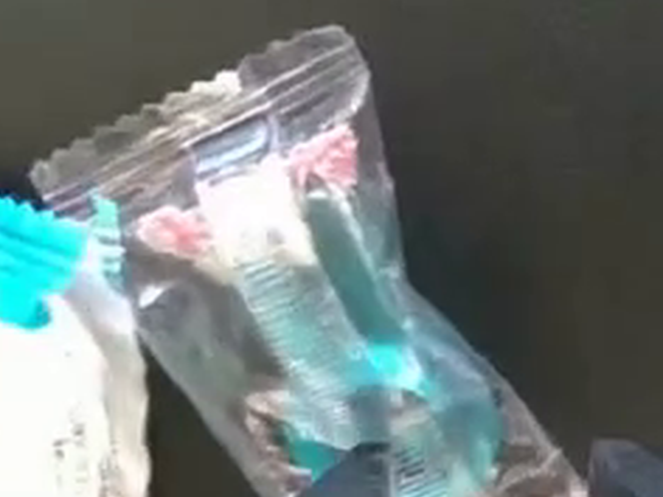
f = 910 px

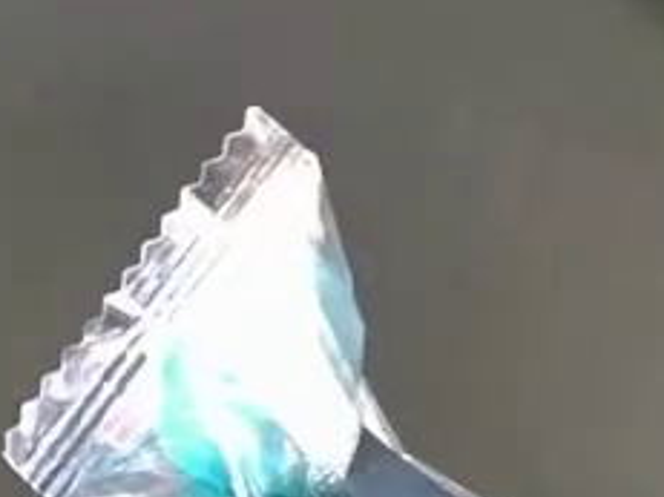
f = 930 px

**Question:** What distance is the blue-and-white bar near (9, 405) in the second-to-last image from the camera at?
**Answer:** Maybe 11 cm.

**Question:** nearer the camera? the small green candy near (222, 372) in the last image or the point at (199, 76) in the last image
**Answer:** The small green candy near (222, 372) in the last image is nearer.

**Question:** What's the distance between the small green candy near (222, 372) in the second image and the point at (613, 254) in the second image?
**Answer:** Close to 9 cm.

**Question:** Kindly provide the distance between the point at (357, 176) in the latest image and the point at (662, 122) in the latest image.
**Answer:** Roughly 5 cm in a straight line.

